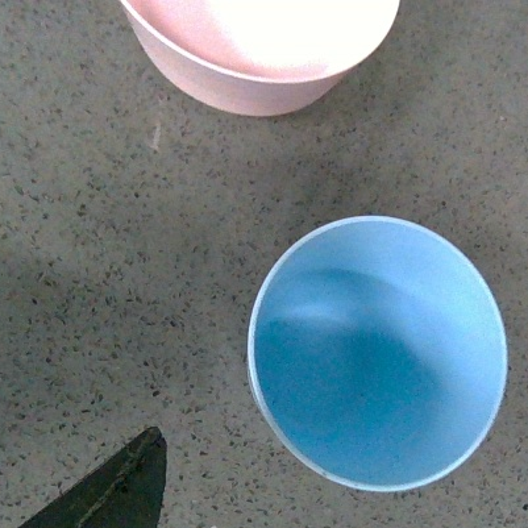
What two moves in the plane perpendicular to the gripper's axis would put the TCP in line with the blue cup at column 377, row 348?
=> Aligning the claw with the blue cup at column 377, row 348 in the gripper frame takes 0.8 centimetres to the right and 5.1 centimetres down.
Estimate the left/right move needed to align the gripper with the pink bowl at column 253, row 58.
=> 4.6 centimetres to the left to line up with the pink bowl at column 253, row 58.
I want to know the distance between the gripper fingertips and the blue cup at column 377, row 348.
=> About 12.2 centimetres from the blue cup at column 377, row 348.
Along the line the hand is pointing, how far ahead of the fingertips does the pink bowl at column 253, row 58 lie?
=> The pink bowl at column 253, row 58: 18.5 centimetres.
